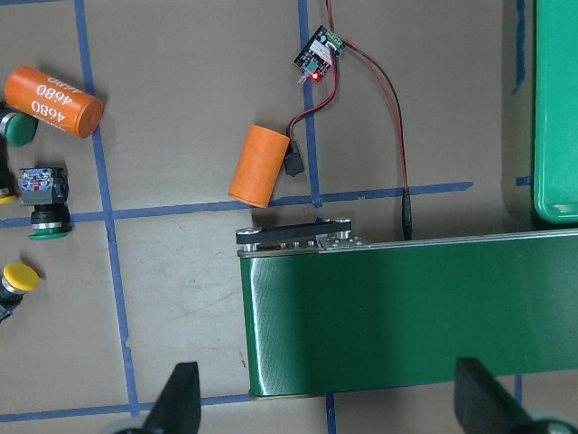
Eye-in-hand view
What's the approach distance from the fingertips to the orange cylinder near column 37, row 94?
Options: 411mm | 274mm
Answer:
274mm
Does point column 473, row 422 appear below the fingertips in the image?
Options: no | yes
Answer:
yes
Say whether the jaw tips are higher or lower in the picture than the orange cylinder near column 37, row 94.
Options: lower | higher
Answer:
lower
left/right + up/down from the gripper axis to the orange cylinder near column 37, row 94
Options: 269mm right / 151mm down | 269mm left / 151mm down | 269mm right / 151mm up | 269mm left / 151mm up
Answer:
269mm left / 151mm up
